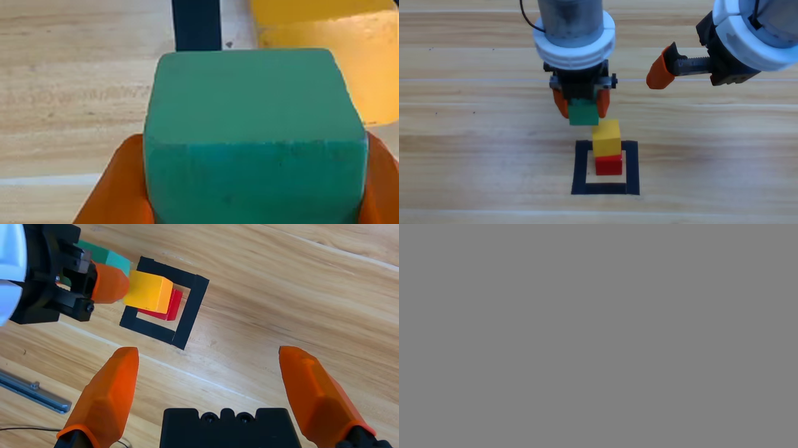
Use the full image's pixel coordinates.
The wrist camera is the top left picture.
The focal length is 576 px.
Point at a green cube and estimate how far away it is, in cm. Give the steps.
Pixel: (252, 160)
Edges: (147, 176), (366, 169)
Span in pixels = √((366 - 147)² + (176 - 169)²) = 219 px
Real span ≈ 4.0 cm
Depth = focal length × real span / span in pixels = 576 × 4.0 / 219 = 10.5 cm
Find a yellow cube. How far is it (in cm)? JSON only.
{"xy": [329, 34], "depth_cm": 16.1}
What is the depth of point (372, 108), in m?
0.173
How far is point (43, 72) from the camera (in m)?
0.253
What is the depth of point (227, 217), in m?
0.110
